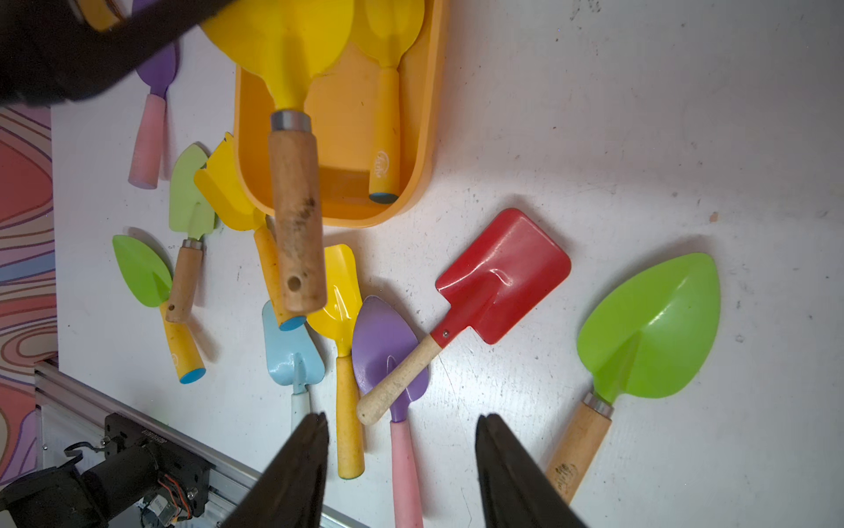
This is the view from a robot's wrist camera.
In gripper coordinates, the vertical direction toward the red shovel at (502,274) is down.
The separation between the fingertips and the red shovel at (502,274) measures 6.5 inches.
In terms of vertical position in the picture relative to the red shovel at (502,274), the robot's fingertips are further down.
